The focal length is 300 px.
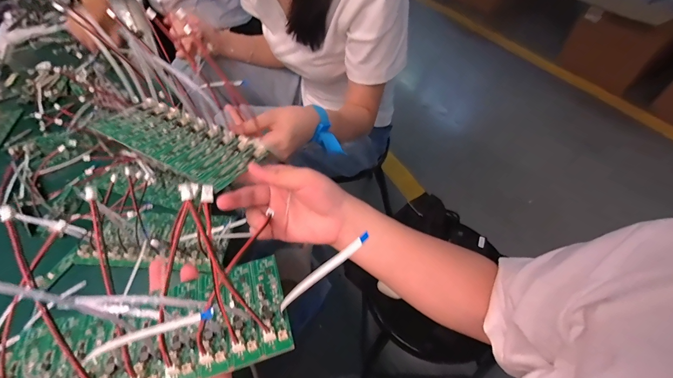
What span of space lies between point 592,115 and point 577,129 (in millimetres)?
85

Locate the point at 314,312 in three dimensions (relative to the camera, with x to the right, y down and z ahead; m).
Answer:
(-0.069, 0.381, 0.941)

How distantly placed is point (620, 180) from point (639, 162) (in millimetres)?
105

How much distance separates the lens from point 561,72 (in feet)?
5.647

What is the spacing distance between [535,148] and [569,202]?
33.2 centimetres

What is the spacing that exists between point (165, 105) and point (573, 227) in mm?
1949

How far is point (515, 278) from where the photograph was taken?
298 mm

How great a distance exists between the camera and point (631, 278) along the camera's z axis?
0.184 meters

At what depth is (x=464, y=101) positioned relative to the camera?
5.406 ft

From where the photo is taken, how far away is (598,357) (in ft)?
0.581

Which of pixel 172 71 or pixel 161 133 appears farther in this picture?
pixel 161 133

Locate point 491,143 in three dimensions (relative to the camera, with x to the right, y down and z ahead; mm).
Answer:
(860, -254, 1693)

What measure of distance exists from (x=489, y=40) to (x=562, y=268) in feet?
6.707

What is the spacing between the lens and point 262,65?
70.4cm

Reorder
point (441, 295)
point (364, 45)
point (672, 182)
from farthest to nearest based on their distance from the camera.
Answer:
point (672, 182) → point (364, 45) → point (441, 295)

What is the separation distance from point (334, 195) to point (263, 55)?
1.722ft

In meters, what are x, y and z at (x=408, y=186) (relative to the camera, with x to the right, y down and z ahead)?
(0.333, -0.011, 1.410)

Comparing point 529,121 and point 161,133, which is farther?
point 529,121

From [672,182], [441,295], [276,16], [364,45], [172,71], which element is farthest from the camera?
[672,182]

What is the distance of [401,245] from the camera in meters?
0.329

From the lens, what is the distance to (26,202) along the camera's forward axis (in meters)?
0.458

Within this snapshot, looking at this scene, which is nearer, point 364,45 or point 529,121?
point 364,45

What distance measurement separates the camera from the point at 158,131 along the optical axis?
1.120 feet
